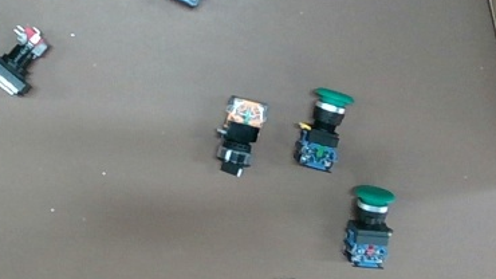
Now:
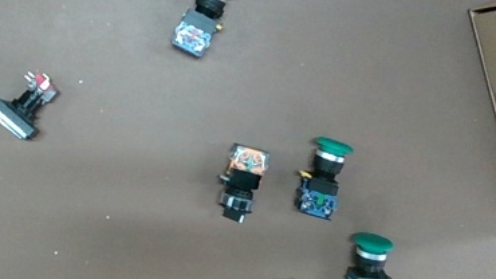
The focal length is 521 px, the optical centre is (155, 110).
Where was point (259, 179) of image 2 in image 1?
[257, 131]
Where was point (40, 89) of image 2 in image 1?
[31, 43]
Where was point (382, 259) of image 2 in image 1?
[384, 211]
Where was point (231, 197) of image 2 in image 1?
[228, 151]
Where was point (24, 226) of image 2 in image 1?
[19, 183]
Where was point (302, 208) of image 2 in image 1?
[301, 161]
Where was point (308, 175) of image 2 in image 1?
[308, 126]
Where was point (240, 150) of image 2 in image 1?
[238, 103]
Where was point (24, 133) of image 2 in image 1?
[16, 89]
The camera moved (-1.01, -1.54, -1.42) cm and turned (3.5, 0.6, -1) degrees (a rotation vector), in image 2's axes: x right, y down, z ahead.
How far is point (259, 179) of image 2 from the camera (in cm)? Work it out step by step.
In image 1: (257, 131)
Lens distortion: small
With the camera's turn undone = (257, 131) rotated by (-3.5, -0.6, 1) degrees = (251, 165)
Shift in y = 165 - 179 = -14 px
Pixels from centre = 165 - 110 = 55 px
Depth = (focal length * move down - pixels from centre * move ahead) / shift = (521 * (-1.54) - 55 * (-1.42)) / (-14) = (-802.34 - (-78.1)) / (-14) = -724.24 / (-14) = 51.7 cm
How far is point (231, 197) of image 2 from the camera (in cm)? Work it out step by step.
In image 1: (228, 151)
Lens distortion: small
With the camera's turn undone = (228, 151) rotated by (-3.5, -0.6, 1) degrees = (222, 184)
Shift in y = 184 - 197 = -13 px
Pixels from centre = 184 - 110 = 74 px
Depth = (focal length * move down - pixels from centre * move ahead) / shift = (521 * (-1.54) - 74 * (-1.42)) / (-13) = (-802.34 - (-105.08)) / (-13) = -697.26 / (-13) = 53.6 cm
